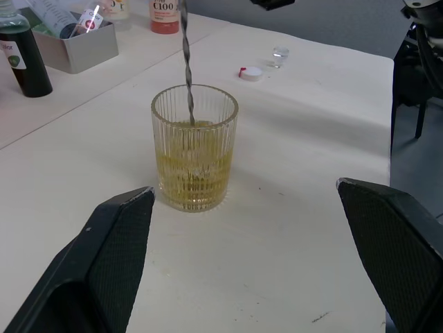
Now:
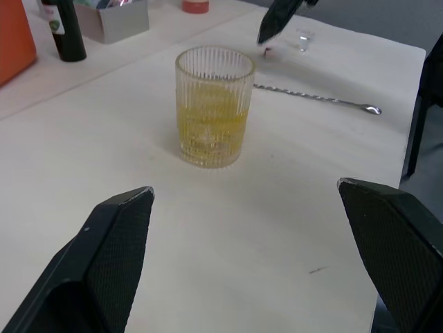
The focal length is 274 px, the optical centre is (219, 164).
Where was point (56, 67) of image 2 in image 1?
[19, 104]
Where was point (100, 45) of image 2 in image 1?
[67, 75]
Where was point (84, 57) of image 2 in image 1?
[50, 91]
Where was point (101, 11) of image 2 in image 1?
[65, 41]
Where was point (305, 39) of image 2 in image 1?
[279, 56]
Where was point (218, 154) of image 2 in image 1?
[204, 195]
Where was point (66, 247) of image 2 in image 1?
on the gripper
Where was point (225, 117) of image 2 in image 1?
[209, 159]
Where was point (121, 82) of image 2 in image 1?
[92, 117]
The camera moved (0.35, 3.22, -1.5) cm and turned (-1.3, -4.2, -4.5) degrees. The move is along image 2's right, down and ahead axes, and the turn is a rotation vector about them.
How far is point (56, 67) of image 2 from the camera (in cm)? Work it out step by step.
Match in image 1: (19, 104)
Lens distortion: small
Corrected for the turn = (19, 104) rotated by (1.3, 4.2, 4.5) degrees = (52, 86)
Parallax in y = 86 − 67 = 19 px
Pixels from centre = 86 − 164 = -78 px
Depth = (focal length × move down − pixels from centre × move ahead) ÷ parallax = (274 × 3.22 − (-78) × (-1.5)) ÷ 19 = (882.28 − 117) ÷ 19 = 765.28 ÷ 19 = 40.3 cm
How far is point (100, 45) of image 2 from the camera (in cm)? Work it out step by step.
Match in image 1: (67, 75)
Lens distortion: small
Corrected for the turn = (67, 75) rotated by (1.3, 4.2, 4.5) degrees = (99, 61)
Parallax in y = 61 − 45 = 16 px
Pixels from centre = 61 − 164 = -103 px
Depth = (focal length × move down − pixels from centre × move ahead) ÷ parallax = (274 × 3.22 − (-103) × (-1.5)) ÷ 16 = (882.28 − 154.5) ÷ 16 = 727.78 ÷ 16 = 45.5 cm
